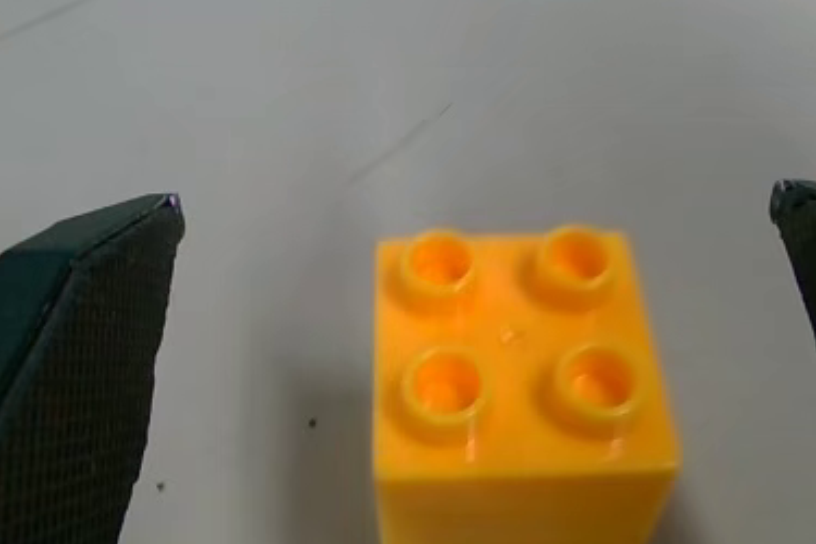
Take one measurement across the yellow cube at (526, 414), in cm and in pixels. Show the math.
Actual span ≈ 3.3 cm
Opposite edges: (373, 420), (671, 410)
Apparent span = √((671 - 373)² + (420 - 410)²) = 298 px
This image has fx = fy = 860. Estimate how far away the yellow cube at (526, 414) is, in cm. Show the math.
Depth = focal length × actual span / apparent span = 860 × 3.3 / 298 = 9.5 cm
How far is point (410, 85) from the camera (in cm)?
19.2
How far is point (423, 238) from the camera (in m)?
0.110
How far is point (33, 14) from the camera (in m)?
0.217
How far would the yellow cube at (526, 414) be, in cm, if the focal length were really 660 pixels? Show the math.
Depth = focal length × actual span / apparent span = 660 × 3.3 / 298 = 7.3 cm
